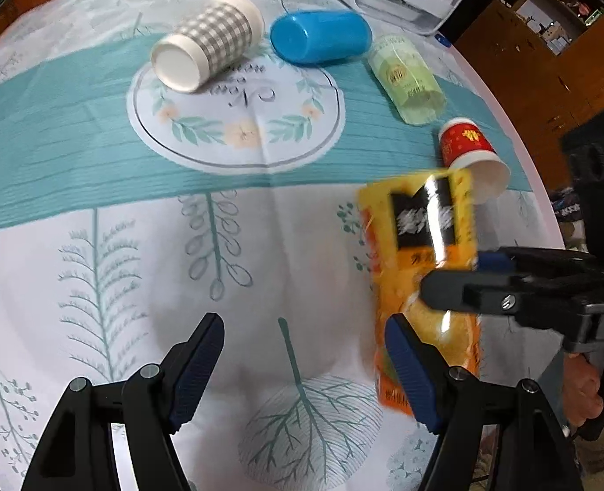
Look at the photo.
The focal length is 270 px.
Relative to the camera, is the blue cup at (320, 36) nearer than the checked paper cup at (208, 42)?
no
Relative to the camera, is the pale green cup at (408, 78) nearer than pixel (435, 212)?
no
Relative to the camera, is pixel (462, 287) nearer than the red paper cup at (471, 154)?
yes
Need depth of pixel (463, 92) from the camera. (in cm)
38.3
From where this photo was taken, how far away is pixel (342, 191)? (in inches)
8.1
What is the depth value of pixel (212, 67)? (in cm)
17.1
